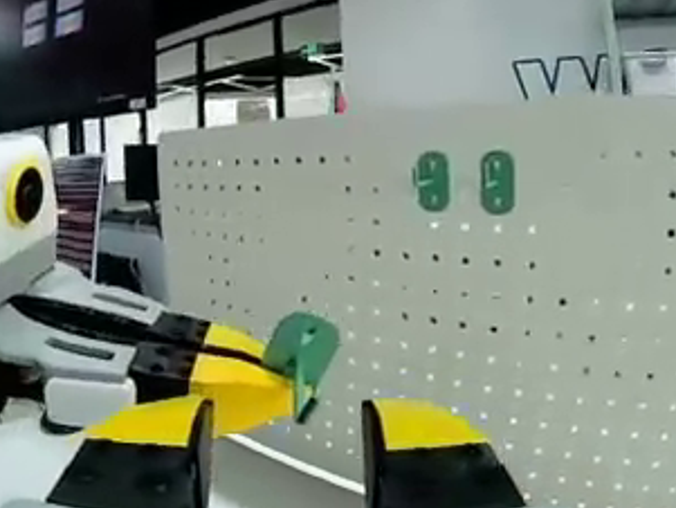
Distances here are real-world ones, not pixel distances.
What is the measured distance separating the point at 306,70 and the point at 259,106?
1.996ft

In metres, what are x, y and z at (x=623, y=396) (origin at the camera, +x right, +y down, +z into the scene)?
(0.214, 0.114, 0.300)

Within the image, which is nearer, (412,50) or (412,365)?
(412,365)

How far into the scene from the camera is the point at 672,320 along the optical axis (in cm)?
27.3

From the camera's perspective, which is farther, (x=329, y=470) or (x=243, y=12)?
(x=243, y=12)

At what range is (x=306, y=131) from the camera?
1.341ft

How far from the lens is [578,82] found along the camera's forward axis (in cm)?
238.0

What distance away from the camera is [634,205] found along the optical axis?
10.88 inches

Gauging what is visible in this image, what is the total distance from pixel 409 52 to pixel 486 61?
48.1 centimetres

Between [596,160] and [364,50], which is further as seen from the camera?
[364,50]

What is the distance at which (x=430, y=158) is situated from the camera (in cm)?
35.1

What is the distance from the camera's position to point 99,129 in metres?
5.20

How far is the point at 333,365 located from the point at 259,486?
165 millimetres

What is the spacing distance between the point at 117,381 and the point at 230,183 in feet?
1.15

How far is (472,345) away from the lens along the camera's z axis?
14.24 inches

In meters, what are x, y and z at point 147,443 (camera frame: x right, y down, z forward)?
(-0.035, 0.038, 0.081)

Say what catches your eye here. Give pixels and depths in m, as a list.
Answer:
- green plate (302, 349): 0.175 m
- board (466, 180): 0.340 m

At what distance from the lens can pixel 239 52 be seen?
4.28 m
